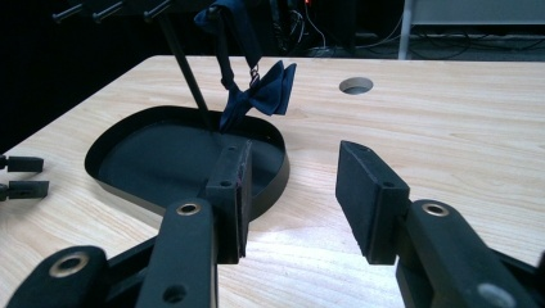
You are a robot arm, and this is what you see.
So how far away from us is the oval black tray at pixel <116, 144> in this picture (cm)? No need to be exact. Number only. 43
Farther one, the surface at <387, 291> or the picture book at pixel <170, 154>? Not in the image.
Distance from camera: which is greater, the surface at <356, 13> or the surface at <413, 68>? surface at <356, 13>
